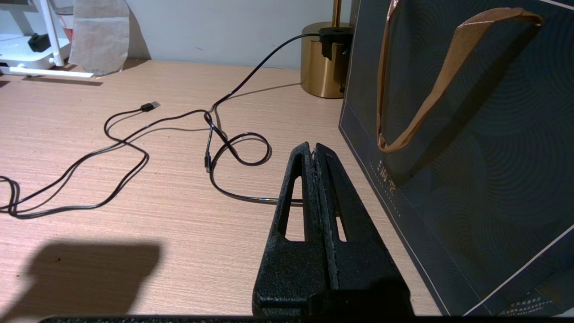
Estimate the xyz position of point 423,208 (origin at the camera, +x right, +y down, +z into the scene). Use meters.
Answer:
(0.133, 0.045, 0.283)

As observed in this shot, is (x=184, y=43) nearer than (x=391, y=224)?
No

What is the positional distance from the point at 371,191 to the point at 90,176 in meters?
0.377

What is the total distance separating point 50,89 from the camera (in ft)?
1.815

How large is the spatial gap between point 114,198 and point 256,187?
0.584ft

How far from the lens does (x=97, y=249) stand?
1.024 feet

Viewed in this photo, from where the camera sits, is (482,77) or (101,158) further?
(101,158)

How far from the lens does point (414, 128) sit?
0.231 metres

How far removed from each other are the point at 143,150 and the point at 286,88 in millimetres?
282

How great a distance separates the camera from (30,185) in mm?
376

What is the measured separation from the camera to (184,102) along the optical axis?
525 mm

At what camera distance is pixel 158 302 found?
0.895ft

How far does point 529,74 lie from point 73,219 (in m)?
0.442

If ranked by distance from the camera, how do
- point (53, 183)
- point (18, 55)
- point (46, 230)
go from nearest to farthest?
point (46, 230)
point (53, 183)
point (18, 55)

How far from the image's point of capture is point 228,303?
0.273 metres

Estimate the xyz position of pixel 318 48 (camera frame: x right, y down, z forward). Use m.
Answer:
(0.053, -0.196, 0.496)

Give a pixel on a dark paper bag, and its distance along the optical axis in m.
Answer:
(471, 157), 0.212 m

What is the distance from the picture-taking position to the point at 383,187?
35.5cm
